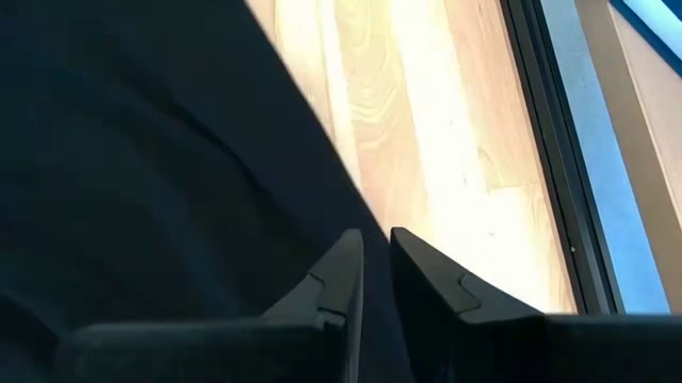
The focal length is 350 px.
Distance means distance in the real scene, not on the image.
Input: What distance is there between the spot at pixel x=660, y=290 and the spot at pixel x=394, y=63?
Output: 26.5 cm
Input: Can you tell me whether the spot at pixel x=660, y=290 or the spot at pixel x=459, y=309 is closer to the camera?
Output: the spot at pixel x=459, y=309
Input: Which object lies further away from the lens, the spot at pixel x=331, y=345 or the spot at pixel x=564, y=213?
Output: the spot at pixel x=564, y=213
